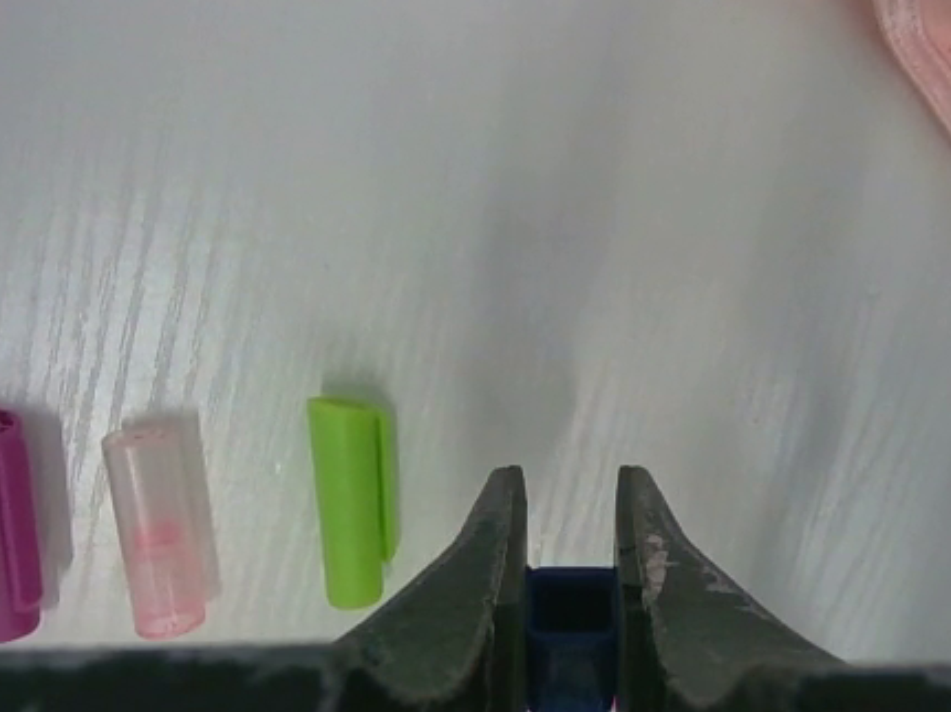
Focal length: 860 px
For the lime cap at (354, 532), the stationary target, which direction must the blue cap at (570, 616) be moved horizontally in the image?
(A) left (B) right
(A) left
Is the lime cap at (354, 532) less than 1 inch in width?
(A) No (B) Yes
(B) Yes
